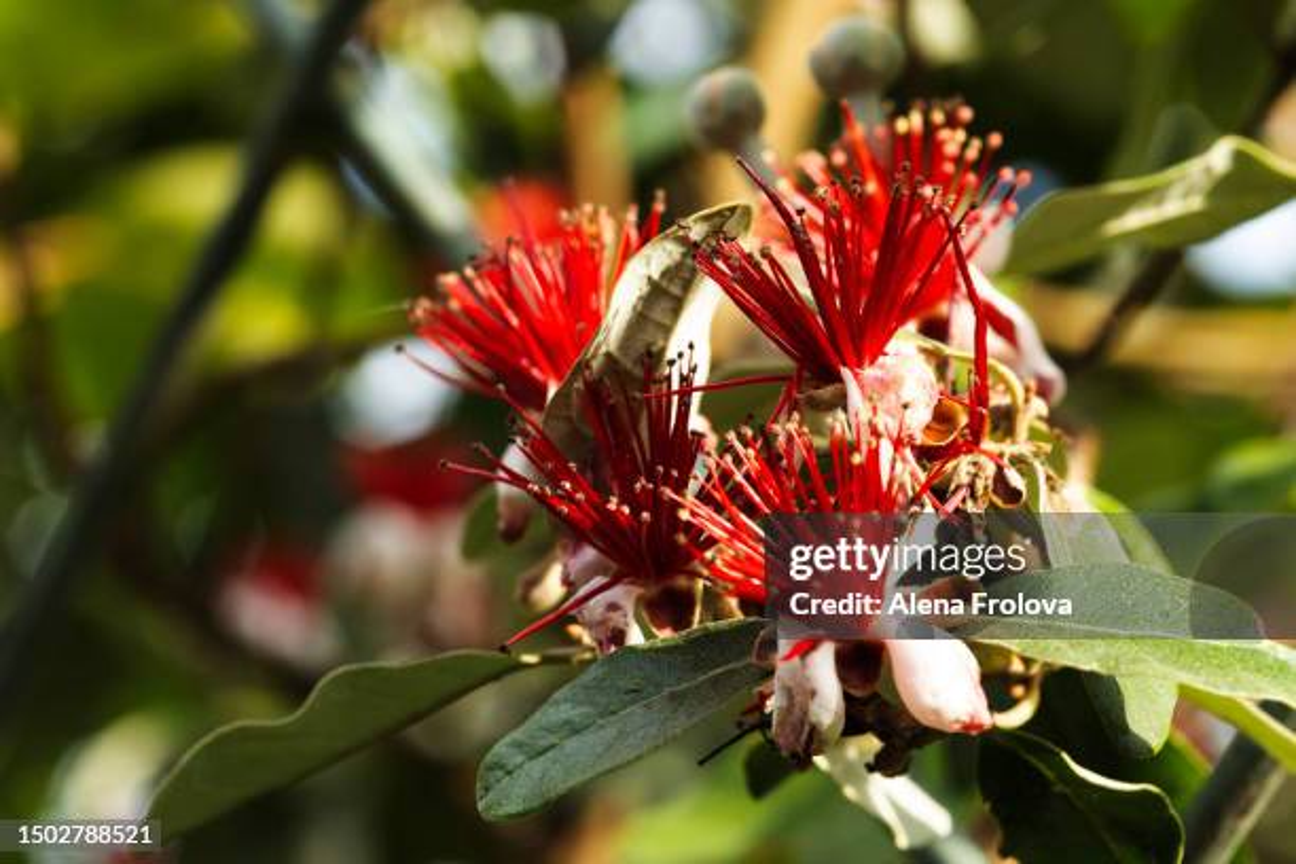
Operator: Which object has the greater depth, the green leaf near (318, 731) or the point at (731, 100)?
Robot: Farther: the point at (731, 100)
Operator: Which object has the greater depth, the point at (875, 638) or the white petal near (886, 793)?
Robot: Farther: the white petal near (886, 793)
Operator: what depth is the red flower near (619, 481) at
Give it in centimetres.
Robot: It's roughly 33.3 centimetres from the lens.
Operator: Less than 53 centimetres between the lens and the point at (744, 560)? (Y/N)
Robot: Y
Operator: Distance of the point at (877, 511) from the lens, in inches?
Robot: About 12.4 inches.
